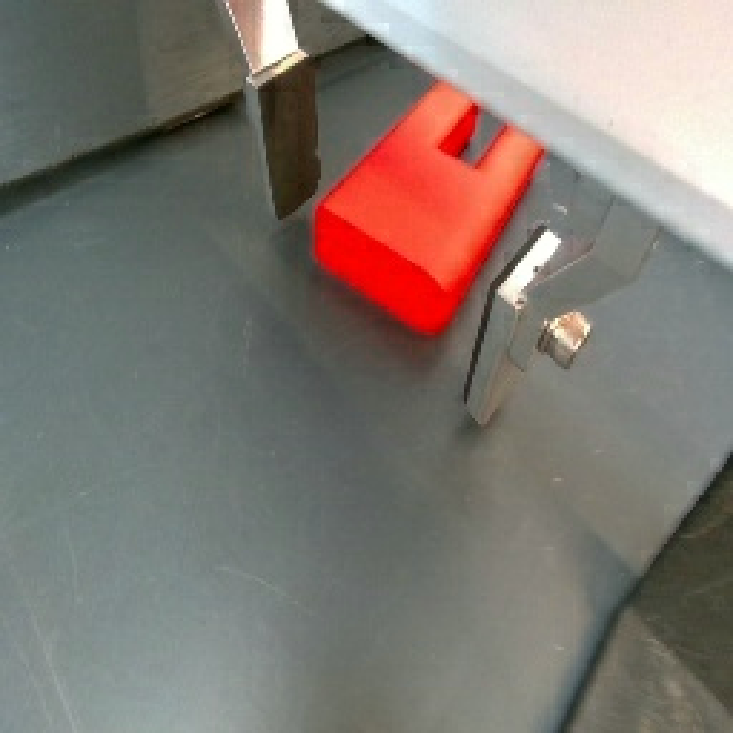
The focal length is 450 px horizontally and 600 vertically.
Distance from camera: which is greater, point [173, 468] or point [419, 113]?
Point [419, 113]
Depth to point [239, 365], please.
13.8 centimeters
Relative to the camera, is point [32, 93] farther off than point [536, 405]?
Yes
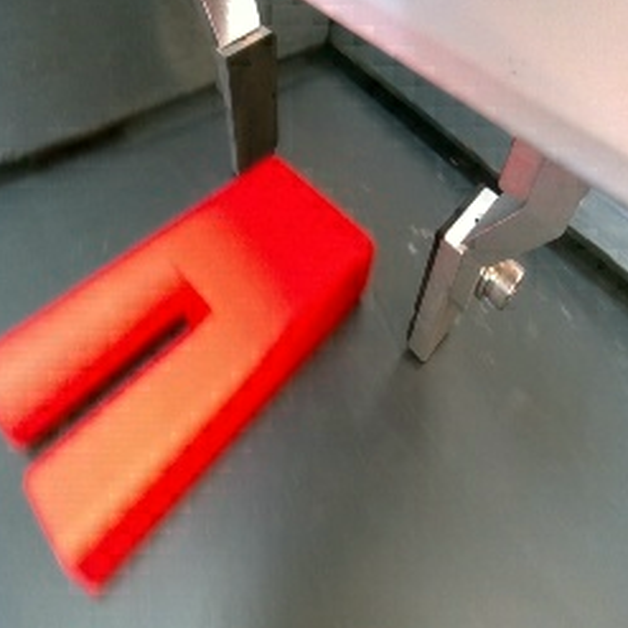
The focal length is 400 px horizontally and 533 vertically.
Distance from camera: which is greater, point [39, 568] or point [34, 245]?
Point [34, 245]
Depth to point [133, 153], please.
16.7 centimeters
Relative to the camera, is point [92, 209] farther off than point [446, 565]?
Yes
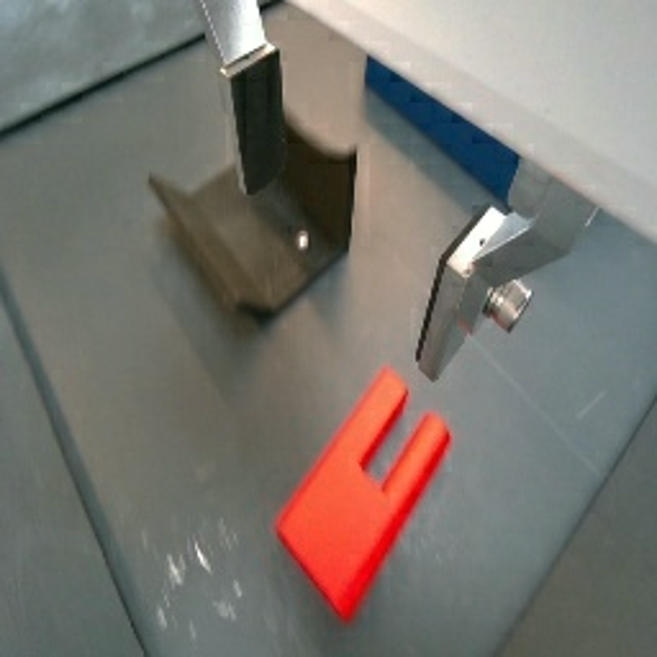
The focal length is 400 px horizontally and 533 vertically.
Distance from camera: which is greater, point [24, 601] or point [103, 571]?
Point [103, 571]
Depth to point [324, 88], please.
41.9 centimeters
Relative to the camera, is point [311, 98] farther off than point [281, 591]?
Yes
